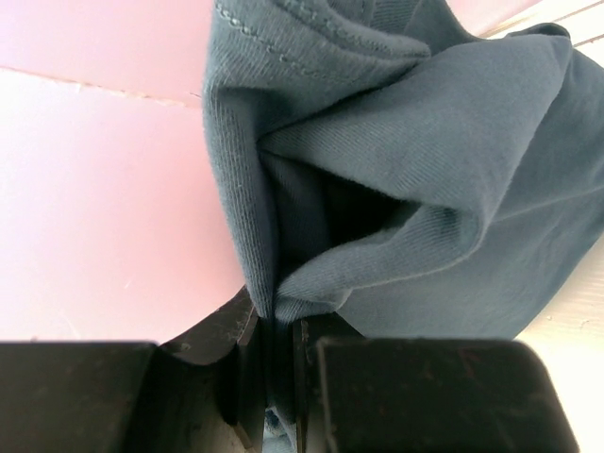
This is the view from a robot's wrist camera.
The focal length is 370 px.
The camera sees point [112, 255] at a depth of 45.8 cm.
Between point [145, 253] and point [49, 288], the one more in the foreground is point [49, 288].
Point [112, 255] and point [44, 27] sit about 25.1 cm from each other.
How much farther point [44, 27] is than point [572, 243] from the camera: 8.0 cm.
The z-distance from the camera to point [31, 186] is 41.1 cm.
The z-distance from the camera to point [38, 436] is 2.9 cm.
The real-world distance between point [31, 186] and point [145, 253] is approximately 14.7 cm.
